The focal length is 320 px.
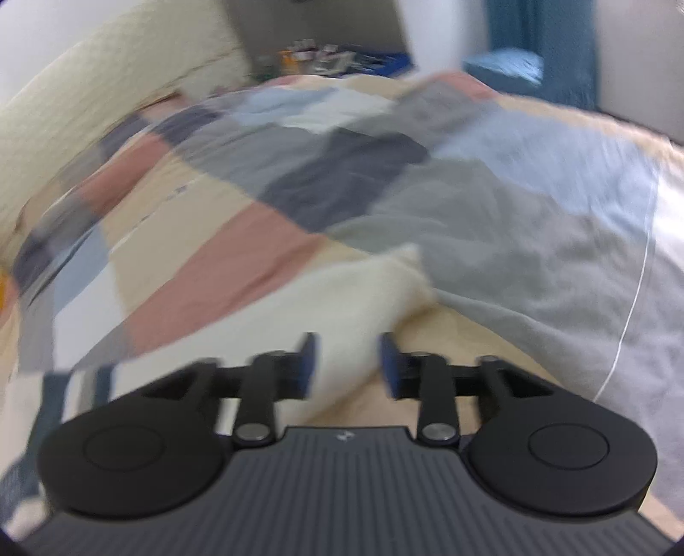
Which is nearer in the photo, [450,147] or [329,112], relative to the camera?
[450,147]

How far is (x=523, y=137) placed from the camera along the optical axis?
294mm

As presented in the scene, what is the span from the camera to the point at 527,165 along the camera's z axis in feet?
0.862

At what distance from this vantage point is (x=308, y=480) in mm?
43

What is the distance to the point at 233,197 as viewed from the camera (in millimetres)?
403

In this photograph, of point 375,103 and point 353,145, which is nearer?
point 353,145

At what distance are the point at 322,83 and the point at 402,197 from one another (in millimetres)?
483

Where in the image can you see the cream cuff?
[376, 291]

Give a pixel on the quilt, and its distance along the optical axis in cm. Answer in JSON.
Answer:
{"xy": [240, 257], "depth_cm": 31.6}

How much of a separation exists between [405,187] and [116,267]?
1.443 feet

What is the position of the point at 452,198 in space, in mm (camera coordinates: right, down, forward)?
(91, -57, 264)

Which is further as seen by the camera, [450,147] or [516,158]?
[450,147]

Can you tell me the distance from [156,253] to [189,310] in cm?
15.7

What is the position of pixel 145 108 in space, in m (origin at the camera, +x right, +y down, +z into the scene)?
(-0.652, -0.499, 0.772)

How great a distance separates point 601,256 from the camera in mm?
179

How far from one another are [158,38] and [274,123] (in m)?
0.723

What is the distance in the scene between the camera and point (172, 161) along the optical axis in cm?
58.1

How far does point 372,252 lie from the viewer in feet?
0.854

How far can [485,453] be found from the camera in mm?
47
